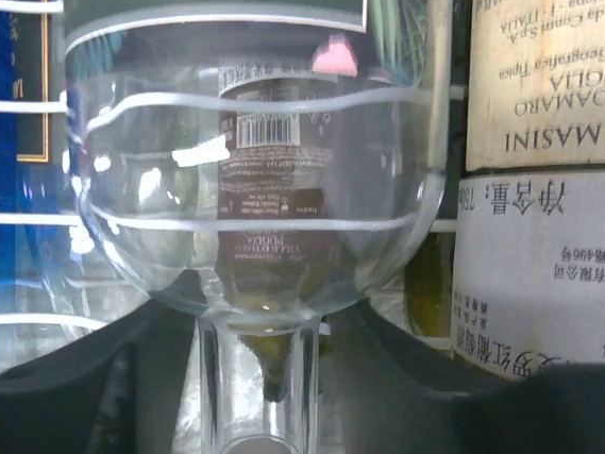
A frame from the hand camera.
What's the depth of point (374, 112) in this frame, in cm? Tell me briefly. Point (374, 112) sits 9 cm from the camera.
Where along the depth axis is point (322, 244), counting from the camera, in cm? Tell me briefly. The estimated depth of point (322, 244) from the camera is 9 cm.
Can you tell how far point (488, 281) is from the camera, in cm? Tell me briefly. Point (488, 281) has a depth from the camera of 11 cm.
Taking depth into account, what's the distance between point (459, 355) and point (374, 112), in cm? Tell me briefly. The actual distance between point (459, 355) and point (374, 112) is close to 7 cm.
